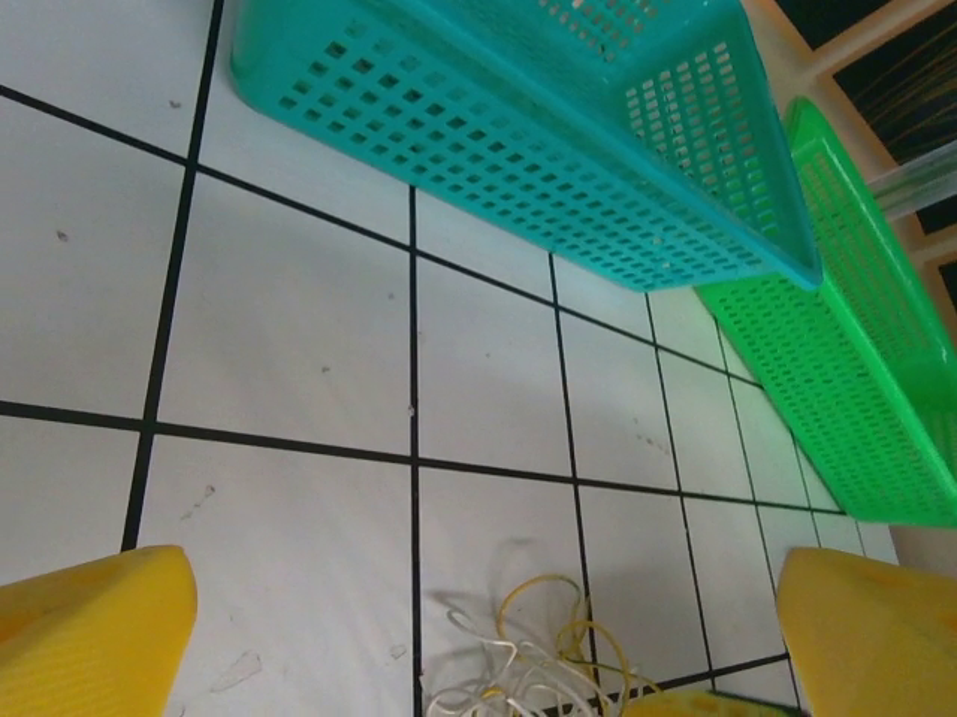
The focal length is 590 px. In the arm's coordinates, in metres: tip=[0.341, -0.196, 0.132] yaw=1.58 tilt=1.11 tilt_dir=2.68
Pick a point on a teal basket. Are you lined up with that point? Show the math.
Teal basket: pixel (609, 130)
Going straight down, the gripper lands at: (208, 612)
Offset right in the image ≈ 0.069 m
Offset up in the image ≈ 0.158 m
Image right, in the arm's axes = (cos(yaw), sin(yaw)) = (cos(1.58), sin(1.58)) = (-0.009, 1.000)
Image up, in the arm's axes = (-sin(yaw), cos(yaw)) = (-1.000, -0.009)
Move = offset right × image right + offset up × image up = 0.069 × (-0.009, 1.000) + 0.158 × (-1.000, -0.009) = (-0.159, 0.068) m
Target = tip + move = (0.341, -0.196) + (-0.159, 0.068) = (0.182, -0.128) m
Distance to move = √((-0.159)² + 0.068²) = 0.173 m
Lined up (within 0.02 m)? 0.173 ≥ 0.02, so no
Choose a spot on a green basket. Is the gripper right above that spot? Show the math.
Green basket: pixel (853, 357)
Going straight down, the gripper lands at: (208, 612)
Offset right in the image ≈ 0.369 m
Offset up in the image ≈ 0.175 m
Image right, in the arm's axes = (cos(yaw), sin(yaw)) = (cos(1.58), sin(1.58)) = (-0.009, 1.000)
Image up, in the arm's axes = (-sin(yaw), cos(yaw)) = (-1.000, -0.009)
Move = offset right × image right + offset up × image up = 0.369 × (-0.009, 1.000) + 0.175 × (-1.000, -0.009) = (-0.178, 0.367) m
Target = tip + move = (0.341, -0.196) + (-0.178, 0.367) = (0.163, 0.171) m
Distance to move = √((-0.178)² + 0.367²) = 0.408 m
Lined up (within 0.02 m)? 0.408 ≥ 0.02, so no
